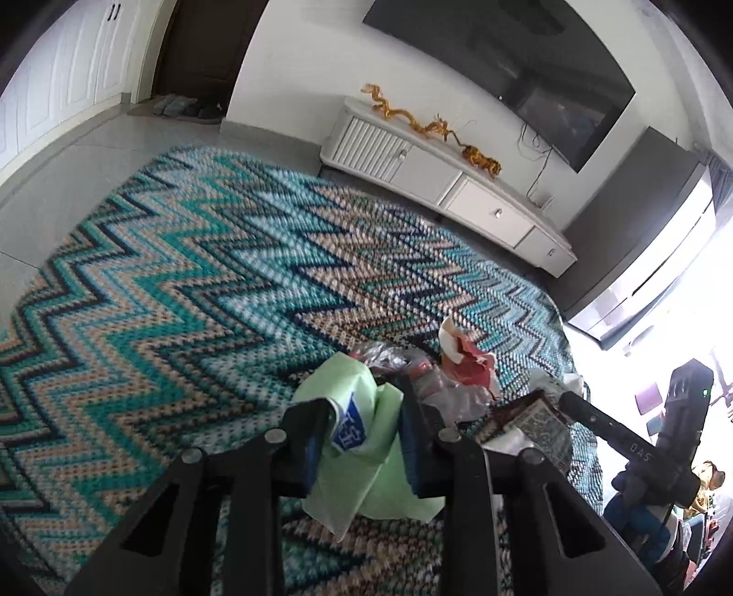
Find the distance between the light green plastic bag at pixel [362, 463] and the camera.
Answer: 9.2 cm
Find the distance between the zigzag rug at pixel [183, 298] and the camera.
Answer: 14.6 cm
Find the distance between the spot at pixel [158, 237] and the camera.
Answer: 16.0 cm
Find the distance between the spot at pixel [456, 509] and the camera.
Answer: 4.8 cm
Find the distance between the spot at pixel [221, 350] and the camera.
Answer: 14.0 cm
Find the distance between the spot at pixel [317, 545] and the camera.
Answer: 9.9 cm
